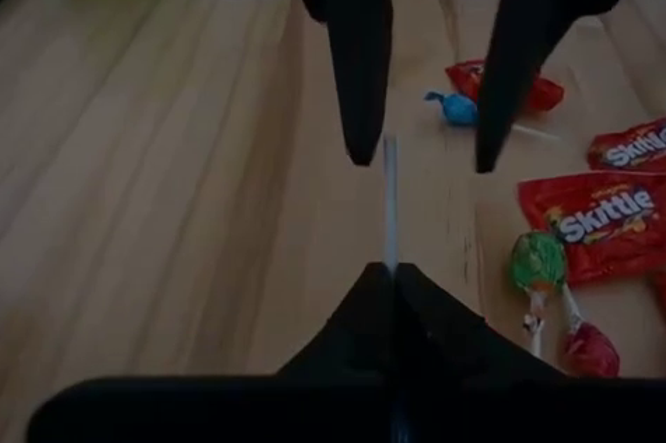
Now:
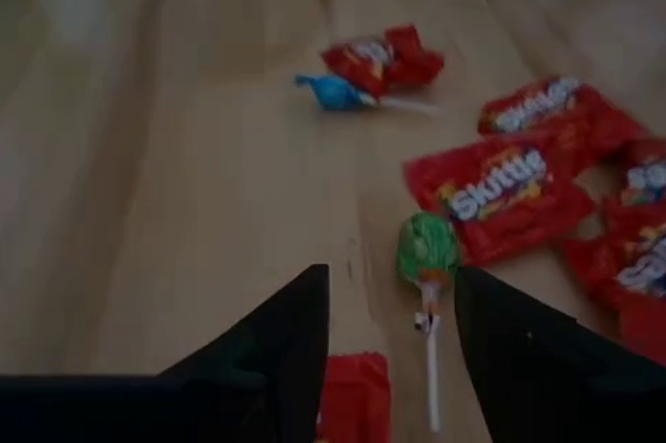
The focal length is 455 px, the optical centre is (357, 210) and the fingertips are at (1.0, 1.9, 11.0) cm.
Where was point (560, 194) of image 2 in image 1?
[662, 232]
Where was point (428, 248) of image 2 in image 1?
[542, 262]
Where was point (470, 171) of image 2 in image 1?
[580, 199]
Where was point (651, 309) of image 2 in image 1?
out of view
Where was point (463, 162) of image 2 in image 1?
[574, 190]
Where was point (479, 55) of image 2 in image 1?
[594, 87]
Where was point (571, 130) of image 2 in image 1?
out of view
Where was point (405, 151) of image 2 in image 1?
[519, 172]
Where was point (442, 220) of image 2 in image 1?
[554, 239]
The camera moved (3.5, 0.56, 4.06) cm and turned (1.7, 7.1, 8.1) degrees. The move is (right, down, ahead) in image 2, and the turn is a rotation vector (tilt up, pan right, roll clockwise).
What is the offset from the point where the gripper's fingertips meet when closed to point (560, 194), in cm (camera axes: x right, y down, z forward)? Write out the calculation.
Same point in image 1: (662, 232)
Lens distortion: small, but the shift is too small to rely on once the turn is undone
Depth ~ 20.8 cm
Right of the camera = (x - centre x) * depth / focal length = (560 - 357) * 20.8 / 455 = 9.3 cm
Down from the camera = (y - centre y) * depth / focal length = (194 - 210) * 20.8 / 455 = -0.7 cm
Offset = (right, down, depth) - fingertips = (9.3, -0.7, 20.8) - (1.0, 1.9, 11.0) = (8.3, -2.6, 9.8) cm
Between the fingers? no
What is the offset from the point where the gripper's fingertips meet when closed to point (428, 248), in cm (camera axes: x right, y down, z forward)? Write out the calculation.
Same point in image 1: (542, 262)
Lens distortion: small
Without the rotation = (542, 262) rotated by (-1.7, -7.1, -8.1) degrees = (486, 252)
Disparity in x = 486 - 428 = 58 px
Pixels from centre = 486 - 357 = 129 px
Depth = (focal length * move right - pixels from centre * move ahead) / disparity = (455 * 3.5 - 129 * 4.06) / 58 = (1592.5 - 523.74) / 58 = 1068.76 / 58 = 18.4 cm
Right of the camera = (x - centre x) * depth / focal length = (428 - 357) * 18.4 / 455 = 2.9 cm
Down from the camera = (y - centre y) * depth / focal length = (248 - 210) * 18.4 / 455 = 1.5 cm
Offset = (right, down, depth) - fingertips = (2.9, 1.5, 18.4) - (1.0, 1.9, 11.0) = (1.9, -0.4, 7.4) cm
Between the fingers? no
